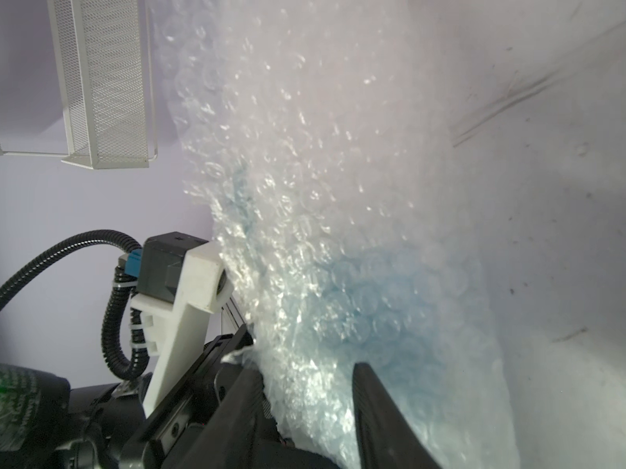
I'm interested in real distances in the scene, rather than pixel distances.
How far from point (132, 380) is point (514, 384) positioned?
20.6 cm

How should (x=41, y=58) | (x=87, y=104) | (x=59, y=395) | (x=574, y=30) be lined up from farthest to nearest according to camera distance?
(x=41, y=58)
(x=87, y=104)
(x=59, y=395)
(x=574, y=30)

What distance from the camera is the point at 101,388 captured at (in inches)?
6.10

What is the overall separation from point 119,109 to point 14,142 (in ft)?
0.64

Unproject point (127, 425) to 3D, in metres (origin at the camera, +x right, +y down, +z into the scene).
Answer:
(-0.101, 0.097, 0.141)

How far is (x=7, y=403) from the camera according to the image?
11.8 centimetres

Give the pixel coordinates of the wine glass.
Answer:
(380,292)

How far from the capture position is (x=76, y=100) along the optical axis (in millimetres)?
363

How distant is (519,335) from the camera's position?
0.406 ft

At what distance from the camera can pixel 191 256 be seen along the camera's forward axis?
132 millimetres

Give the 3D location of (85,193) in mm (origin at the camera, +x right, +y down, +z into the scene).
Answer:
(-376, -64, 420)

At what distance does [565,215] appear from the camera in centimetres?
10.6

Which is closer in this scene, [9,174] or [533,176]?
[533,176]

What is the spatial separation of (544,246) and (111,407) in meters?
0.23

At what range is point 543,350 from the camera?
0.384 ft

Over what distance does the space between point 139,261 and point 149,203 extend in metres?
0.39

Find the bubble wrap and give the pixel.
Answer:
[299,162]

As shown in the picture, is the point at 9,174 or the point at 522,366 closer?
the point at 522,366

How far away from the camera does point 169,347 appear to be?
0.14 metres
